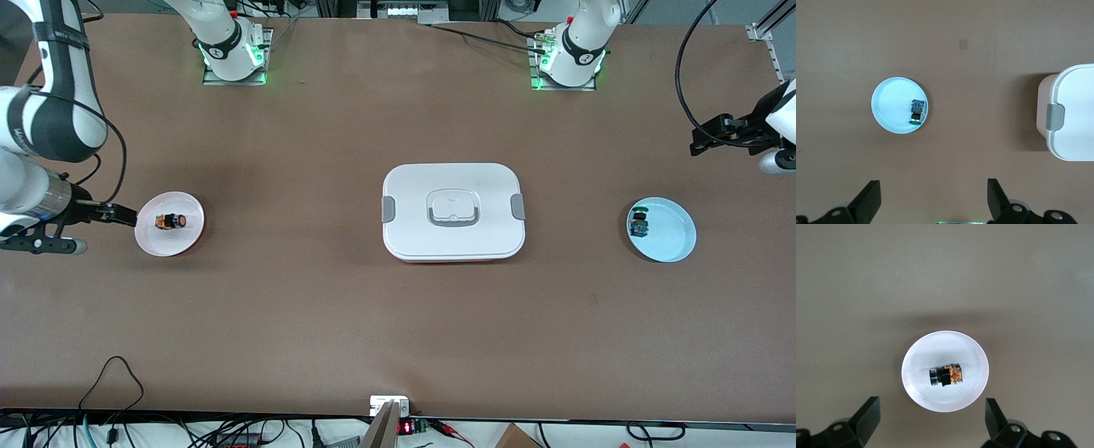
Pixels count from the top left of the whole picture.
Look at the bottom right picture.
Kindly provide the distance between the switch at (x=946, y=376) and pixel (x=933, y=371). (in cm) Estimated: 2.7 centimetres.
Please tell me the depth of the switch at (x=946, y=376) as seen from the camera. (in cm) The depth is 36.6 centimetres.
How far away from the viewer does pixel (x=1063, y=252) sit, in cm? Maybe 36.2 centimetres.
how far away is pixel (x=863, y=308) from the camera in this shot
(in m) It's about 0.359 metres away.
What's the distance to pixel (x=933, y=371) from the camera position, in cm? Around 37.1 centimetres.
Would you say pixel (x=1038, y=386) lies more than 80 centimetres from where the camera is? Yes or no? No.
